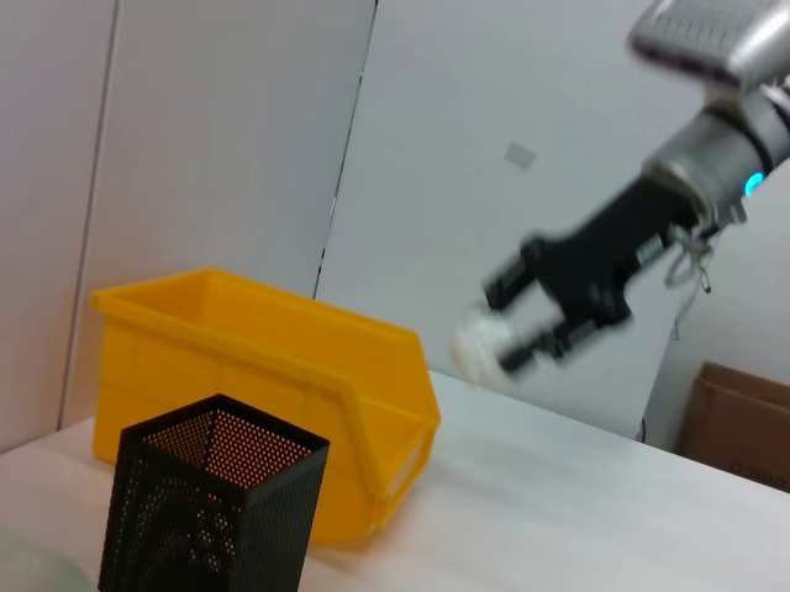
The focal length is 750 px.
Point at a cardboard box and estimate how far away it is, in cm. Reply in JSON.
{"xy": [746, 426], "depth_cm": 245.5}
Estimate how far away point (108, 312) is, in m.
0.48
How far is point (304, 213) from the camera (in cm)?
82.6
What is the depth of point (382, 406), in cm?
56.8
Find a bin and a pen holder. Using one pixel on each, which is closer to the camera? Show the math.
Bin: pixel (259, 369), depth ≈ 45.4 cm
Pen holder: pixel (210, 506), depth ≈ 31.8 cm
Comparison: 31.8 < 45.4
Closer: pen holder
